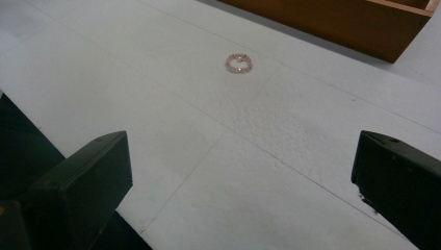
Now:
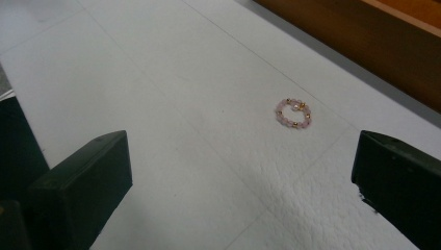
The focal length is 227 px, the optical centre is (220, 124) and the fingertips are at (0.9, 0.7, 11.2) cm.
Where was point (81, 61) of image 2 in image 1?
[62, 60]
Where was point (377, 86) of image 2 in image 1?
[297, 36]
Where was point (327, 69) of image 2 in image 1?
[259, 30]
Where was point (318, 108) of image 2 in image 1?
[256, 57]
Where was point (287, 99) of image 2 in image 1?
[232, 54]
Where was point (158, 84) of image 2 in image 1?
[130, 64]
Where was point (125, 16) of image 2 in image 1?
[93, 20]
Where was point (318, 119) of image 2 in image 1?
[258, 64]
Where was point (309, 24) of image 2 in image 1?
[240, 1]
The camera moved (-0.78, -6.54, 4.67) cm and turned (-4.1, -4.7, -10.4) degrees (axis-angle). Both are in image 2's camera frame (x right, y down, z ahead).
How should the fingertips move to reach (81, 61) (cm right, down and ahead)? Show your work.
Same point in image 1: (62, 60)
Lens distortion: small
With the camera's turn undone = (62, 60) rotated by (4.1, 4.7, 10.4) degrees = (99, 20)
Disparity in y = 20 − 61 = -41 px
Pixels from centre = 20 − 124 = -104 px
Depth = (focal length × move down − pixels from centre × move ahead) ÷ disparity = (227 × (-6.54) − (-104) × 4.67) ÷ (-41) = (-1484.58 − (-485.68)) ÷ (-41) = -998.9 ÷ (-41) = 24.4 cm
Right of the camera = (x − centre x) × depth ÷ focal length = (81 − 220) × 24.4 ÷ 227 = -14.9 cm
Down from the camera = (y − centre y) × depth ÷ focal length = (61 − 124) × 24.4 ÷ 227 = -6.8 cm
From the fingertips = (right, down, depth) − fingertips = (-14.9, -6.8, 24.4) − (0.9, 0.7, 11.2) = (-15.8, -7.5, 13.2) cm
Between the fingers? no
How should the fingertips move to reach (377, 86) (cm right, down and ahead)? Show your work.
Same point in image 1: (297, 36)
Lens distortion: small
With the camera's turn undone = (297, 36) rotated by (4.1, 4.7, 10.4) degrees = (338, 32)
Disparity in y = 32 − 86 = -54 px
Pixels from centre = 32 − 124 = -92 px
Depth = (focal length × move down − pixels from centre × move ahead) ÷ disparity = (227 × (-6.54) − (-92) × 4.67) ÷ (-54) = (-1484.58 − (-429.64)) ÷ (-54) = -1054.94 ÷ (-54) = 19.5 cm
Right of the camera ≈ 13.7 cm
Down from the camera ≈ -3.3 cm
From the fingertips = (right, down, depth) − fingertips = (13.7, -3.3, 19.5) − (0.9, 0.7, 11.2) = (12.8, -4.0, 8.3) cm
Between the fingers? no
